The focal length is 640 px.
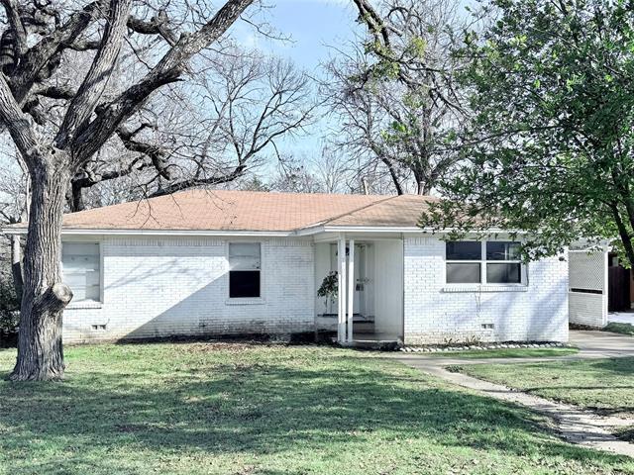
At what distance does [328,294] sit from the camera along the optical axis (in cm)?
1683

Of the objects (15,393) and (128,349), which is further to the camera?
(128,349)

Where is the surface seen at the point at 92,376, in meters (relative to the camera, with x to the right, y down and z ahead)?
(-3.72, 2.31, 10.62)

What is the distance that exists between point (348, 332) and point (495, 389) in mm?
5617

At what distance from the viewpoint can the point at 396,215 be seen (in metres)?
15.3

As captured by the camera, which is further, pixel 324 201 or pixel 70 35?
pixel 324 201

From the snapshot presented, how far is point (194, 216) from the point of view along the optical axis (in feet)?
56.1

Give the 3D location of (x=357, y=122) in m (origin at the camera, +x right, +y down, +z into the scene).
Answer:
(1.84, -5.28, 29.30)

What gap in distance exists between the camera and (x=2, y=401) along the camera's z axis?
8.52 metres

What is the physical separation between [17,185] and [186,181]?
11.8 meters

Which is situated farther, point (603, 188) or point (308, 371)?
point (308, 371)

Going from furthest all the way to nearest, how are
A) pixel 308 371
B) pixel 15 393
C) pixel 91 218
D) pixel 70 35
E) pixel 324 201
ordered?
pixel 324 201 → pixel 91 218 → pixel 70 35 → pixel 308 371 → pixel 15 393

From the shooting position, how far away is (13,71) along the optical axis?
43.5 ft

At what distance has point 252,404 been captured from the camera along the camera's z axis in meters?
8.36

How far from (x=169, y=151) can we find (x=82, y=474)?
30.4 ft

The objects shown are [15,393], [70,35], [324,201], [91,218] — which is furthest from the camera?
[324,201]

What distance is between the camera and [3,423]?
7332 millimetres

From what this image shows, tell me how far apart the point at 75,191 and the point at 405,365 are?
52.6ft

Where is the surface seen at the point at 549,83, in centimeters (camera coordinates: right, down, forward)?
(250, -166, 690)

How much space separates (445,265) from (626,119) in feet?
30.2

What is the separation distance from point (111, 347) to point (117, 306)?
1.43 m

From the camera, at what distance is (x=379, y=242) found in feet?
55.3

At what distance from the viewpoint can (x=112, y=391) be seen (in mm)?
9383
